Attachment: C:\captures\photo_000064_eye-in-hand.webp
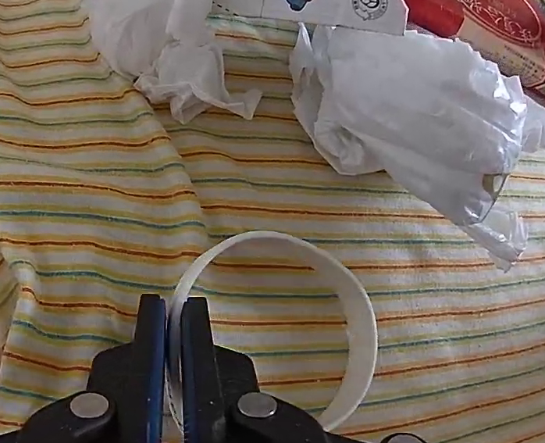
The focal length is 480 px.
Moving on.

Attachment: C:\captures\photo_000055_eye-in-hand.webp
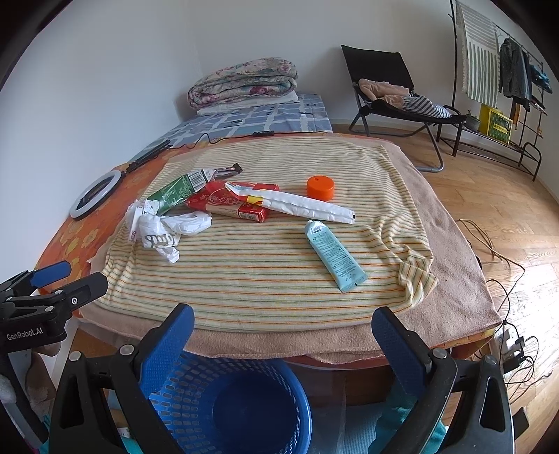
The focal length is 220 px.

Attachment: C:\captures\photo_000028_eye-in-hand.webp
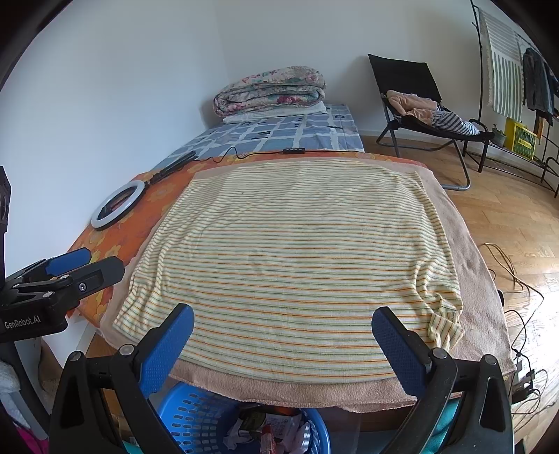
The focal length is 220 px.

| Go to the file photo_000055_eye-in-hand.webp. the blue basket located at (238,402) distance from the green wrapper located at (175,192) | 45.0 cm. |
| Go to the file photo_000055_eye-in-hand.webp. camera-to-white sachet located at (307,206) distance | 30.3 cm. |
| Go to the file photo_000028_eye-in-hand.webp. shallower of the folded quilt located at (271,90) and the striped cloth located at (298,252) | The striped cloth. |
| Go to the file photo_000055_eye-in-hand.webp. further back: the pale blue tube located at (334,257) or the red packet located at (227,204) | The red packet. |
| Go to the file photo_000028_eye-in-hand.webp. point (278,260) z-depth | 31.3 cm. |
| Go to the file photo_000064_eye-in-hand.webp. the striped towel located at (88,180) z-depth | 13.5 cm. |
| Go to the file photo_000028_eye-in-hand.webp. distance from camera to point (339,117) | 106.1 cm. |
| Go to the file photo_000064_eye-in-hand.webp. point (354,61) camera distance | 12.9 cm. |
